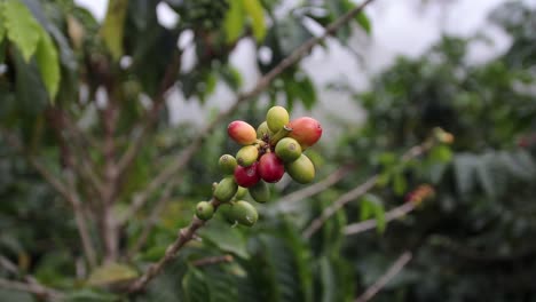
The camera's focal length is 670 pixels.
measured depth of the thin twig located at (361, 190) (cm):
64.4
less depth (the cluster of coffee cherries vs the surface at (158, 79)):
cluster of coffee cherries
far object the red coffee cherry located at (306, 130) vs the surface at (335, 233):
surface at (335, 233)
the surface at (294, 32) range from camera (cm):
54.3
